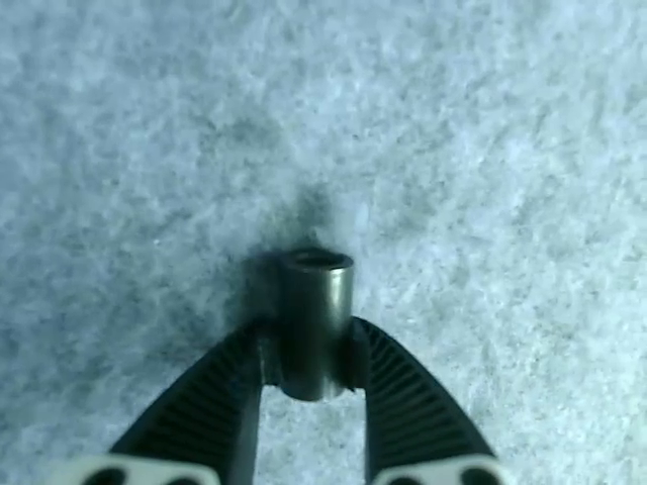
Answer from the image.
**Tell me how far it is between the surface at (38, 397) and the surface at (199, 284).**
4.1 centimetres.

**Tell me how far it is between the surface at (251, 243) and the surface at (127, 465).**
5.2 centimetres.

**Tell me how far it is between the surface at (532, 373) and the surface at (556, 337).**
1.5 centimetres.

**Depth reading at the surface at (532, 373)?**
15.8 centimetres.

